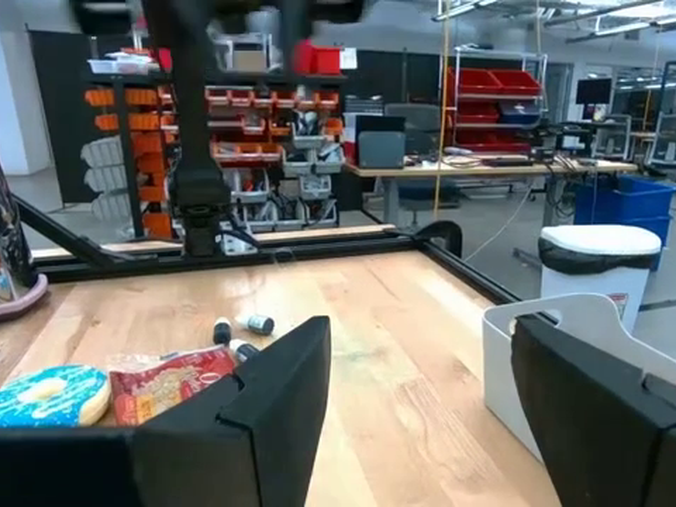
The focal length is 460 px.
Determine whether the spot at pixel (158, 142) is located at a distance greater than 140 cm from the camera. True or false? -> True.
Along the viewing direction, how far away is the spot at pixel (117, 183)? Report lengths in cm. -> Roughly 250.7 cm.
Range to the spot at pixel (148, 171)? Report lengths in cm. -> Roughly 249.6 cm.
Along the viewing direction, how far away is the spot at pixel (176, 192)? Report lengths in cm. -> Roughly 67.9 cm.
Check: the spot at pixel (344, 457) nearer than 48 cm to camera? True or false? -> True.
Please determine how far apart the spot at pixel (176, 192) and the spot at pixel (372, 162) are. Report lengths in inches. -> Roughly 64.4 in.
